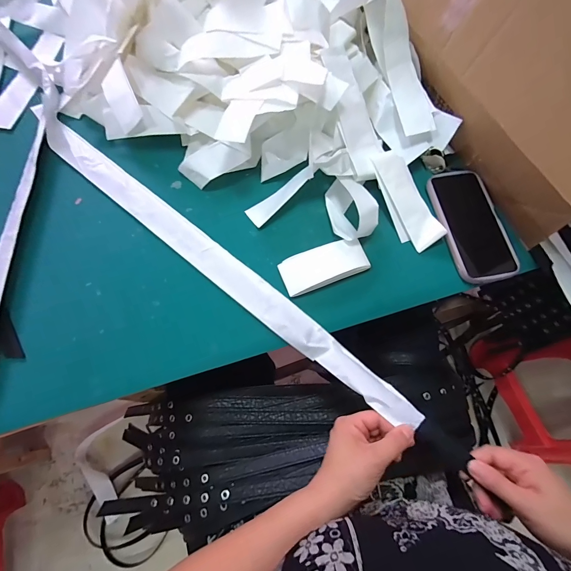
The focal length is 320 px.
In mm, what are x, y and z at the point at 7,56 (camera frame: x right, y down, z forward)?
(-490, -404, 569)

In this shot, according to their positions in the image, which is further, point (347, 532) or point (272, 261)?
point (272, 261)

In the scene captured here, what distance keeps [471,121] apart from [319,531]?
0.520 metres

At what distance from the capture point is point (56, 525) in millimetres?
941

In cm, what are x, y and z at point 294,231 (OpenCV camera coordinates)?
(1.3, -7.7, 45.5)

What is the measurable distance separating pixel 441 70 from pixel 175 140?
40.3 centimetres

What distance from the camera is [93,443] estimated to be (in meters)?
1.003

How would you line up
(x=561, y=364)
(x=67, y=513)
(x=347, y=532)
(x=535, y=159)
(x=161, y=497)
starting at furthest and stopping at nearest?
(x=561, y=364)
(x=67, y=513)
(x=161, y=497)
(x=535, y=159)
(x=347, y=532)

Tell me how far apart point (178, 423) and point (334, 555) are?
0.986 ft

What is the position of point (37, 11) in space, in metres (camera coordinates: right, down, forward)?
(-0.470, -0.519, 0.611)

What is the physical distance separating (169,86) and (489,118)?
1.477 feet

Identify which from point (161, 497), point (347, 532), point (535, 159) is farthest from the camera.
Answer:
point (161, 497)

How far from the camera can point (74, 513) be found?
95.4 cm

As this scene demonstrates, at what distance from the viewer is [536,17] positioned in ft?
1.174

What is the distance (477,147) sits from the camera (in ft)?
1.527

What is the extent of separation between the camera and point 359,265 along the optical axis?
1.400 ft

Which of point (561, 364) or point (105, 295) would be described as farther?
point (561, 364)

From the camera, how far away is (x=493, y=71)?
399 mm

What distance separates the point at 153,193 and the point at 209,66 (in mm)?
196

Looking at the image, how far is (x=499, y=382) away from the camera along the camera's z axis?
3.324 feet

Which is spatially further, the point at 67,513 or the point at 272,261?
the point at 67,513

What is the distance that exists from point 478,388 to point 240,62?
3.815 ft

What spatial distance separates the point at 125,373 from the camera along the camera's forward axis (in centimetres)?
38.8
